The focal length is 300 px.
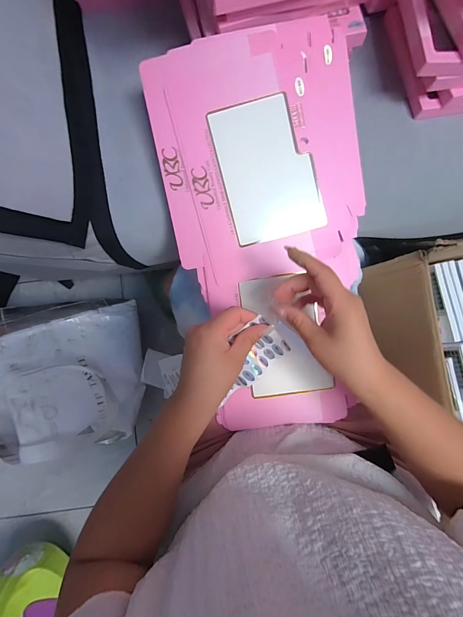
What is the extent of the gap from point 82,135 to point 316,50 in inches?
11.63

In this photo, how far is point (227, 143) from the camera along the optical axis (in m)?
0.347

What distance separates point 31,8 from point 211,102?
0.233 metres

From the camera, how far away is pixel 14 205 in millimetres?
306

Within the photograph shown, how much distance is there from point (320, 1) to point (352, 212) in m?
0.231

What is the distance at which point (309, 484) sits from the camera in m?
0.276

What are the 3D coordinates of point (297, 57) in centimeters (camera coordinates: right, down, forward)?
(7.4, -28.2, 33.4)

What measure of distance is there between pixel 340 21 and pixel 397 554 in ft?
1.681

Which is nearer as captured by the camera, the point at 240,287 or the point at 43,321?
the point at 240,287

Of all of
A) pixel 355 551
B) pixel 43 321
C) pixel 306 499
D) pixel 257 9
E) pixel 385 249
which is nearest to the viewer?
pixel 355 551

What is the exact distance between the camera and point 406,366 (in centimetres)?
51.6

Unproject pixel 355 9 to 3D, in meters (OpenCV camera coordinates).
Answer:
(0.143, -0.344, 0.342)

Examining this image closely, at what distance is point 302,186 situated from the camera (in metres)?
0.360

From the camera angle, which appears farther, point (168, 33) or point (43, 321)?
point (43, 321)

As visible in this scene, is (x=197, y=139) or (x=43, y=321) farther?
(x=43, y=321)

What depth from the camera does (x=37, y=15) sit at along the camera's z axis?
347 millimetres

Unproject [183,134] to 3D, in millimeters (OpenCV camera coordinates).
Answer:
(-55, -202, 348)

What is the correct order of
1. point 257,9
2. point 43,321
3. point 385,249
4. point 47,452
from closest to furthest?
point 257,9 < point 47,452 < point 43,321 < point 385,249

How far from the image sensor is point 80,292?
2.744 ft

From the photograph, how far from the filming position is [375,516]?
233 millimetres

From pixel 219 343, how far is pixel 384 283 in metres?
0.374

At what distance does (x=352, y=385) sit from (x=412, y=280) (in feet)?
1.011

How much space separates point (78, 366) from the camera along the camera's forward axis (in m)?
0.636
